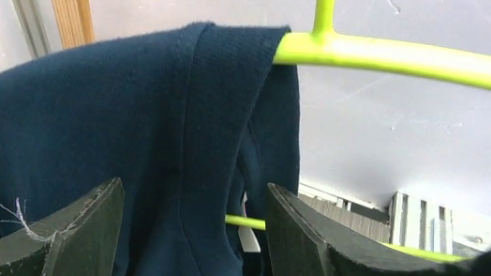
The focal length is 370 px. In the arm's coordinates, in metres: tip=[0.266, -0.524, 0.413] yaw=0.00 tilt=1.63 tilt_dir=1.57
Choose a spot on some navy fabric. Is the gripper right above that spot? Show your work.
Navy fabric: at (185, 113)
Spot straight below the gripper: (192, 189)
Gap right in the picture: about -0.004 m
Gap up in the picture: about 0.007 m
Picture right, in the arm's axes = (cos(yaw), sin(yaw)) = (cos(0.00), sin(0.00)) = (1.000, 0.000)
Picture up, in the arm's axes = (-sin(yaw), cos(yaw)) = (0.000, 1.000)
Move = gap right * picture right + gap up * picture up = -0.004 * (1.000, 0.000) + 0.007 * (0.000, 1.000) = (-0.004, 0.007) m
Target = tip + move = (0.266, -0.524) + (-0.004, 0.007) = (0.262, -0.517) m
Distance to move = sqrt((-0.004)^2 + 0.007^2) = 0.008 m
Lined up (within 0.02 m)? 0.008 < 0.02, so yes
